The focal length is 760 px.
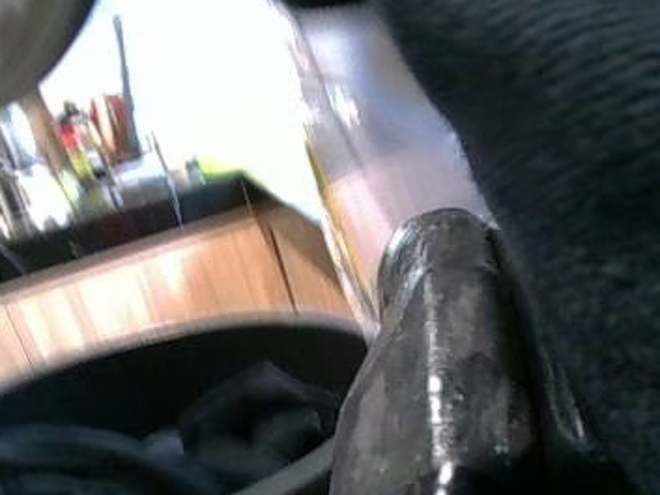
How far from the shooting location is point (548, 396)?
0.193ft

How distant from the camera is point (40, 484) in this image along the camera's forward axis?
33.1 cm

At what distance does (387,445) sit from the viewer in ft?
0.192

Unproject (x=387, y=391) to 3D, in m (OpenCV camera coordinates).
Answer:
(0.005, 0.012, 0.061)

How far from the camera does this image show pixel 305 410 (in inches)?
16.83

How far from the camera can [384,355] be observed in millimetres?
65

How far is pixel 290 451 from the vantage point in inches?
15.26

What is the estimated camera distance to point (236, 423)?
1.336ft

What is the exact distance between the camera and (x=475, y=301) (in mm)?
65

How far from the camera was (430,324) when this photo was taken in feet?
0.207
